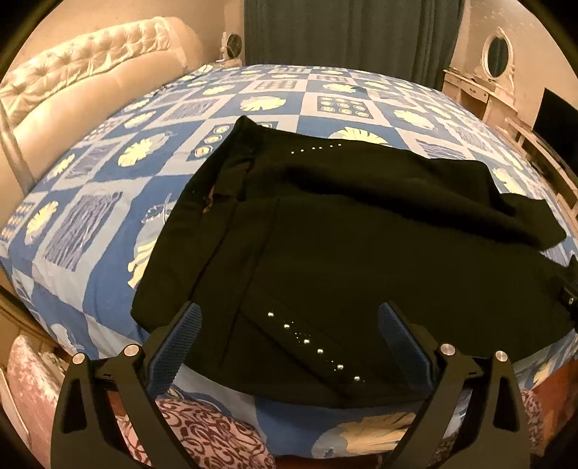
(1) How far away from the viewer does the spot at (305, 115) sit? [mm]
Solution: ~449 mm.
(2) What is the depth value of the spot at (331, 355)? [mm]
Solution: ~141 mm.
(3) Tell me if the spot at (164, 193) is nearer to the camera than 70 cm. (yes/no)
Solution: Yes.
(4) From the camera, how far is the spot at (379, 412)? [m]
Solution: ~0.119 m.
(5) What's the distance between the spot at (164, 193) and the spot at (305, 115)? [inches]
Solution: ~13.9 in.
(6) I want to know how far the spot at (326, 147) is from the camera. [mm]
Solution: ~316 mm.
